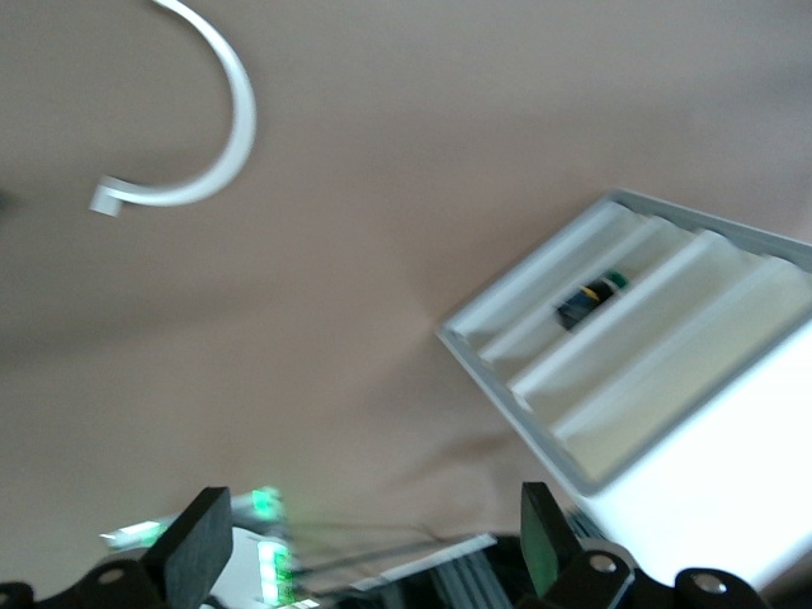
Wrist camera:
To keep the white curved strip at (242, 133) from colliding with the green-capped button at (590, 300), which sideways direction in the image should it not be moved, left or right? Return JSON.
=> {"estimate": "right"}
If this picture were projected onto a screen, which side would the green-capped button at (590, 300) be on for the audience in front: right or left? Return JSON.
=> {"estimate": "right"}
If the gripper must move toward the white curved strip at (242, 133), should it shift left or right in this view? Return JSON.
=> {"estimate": "left"}
